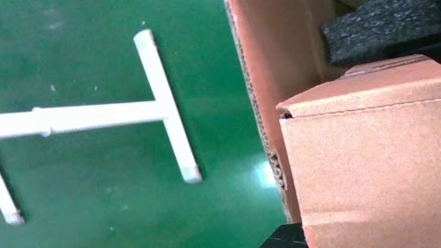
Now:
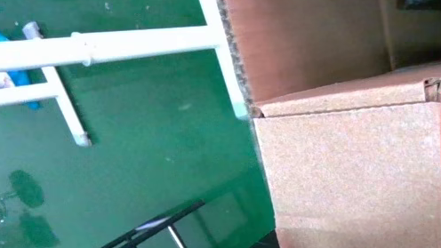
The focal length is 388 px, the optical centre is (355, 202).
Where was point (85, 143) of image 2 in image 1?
[17, 221]
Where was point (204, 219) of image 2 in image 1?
out of view
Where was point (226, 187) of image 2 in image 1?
out of view
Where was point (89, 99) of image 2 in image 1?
[25, 177]
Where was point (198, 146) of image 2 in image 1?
[144, 213]
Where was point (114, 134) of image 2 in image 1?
[52, 209]
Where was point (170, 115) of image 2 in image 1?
[115, 185]
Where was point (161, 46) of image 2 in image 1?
[114, 118]
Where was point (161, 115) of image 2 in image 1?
[105, 186]
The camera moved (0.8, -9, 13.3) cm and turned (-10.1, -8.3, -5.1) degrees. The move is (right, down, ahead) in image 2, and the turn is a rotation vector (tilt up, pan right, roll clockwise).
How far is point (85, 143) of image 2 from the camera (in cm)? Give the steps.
Same point in image 1: (17, 221)
Lens distortion: small
Without the rotation = (17, 221) rotated by (10.1, 8.3, 5.1) degrees = (104, 129)
Disparity in x = 104 - 85 = 19 px
Pixels from centre = 104 - 355 = -251 px
Depth = (focal length * move right - pixels from centre * move ahead) / disparity = (388 * 0.8 - (-251) * 13.3) / 19 = (310.4 - (-3338.3)) / 19 = 3648.7 / 19 = 192.0 cm
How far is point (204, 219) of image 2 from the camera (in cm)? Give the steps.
Same point in image 1: out of view, so can't triangulate
Depth by eye ~ 187.9 cm
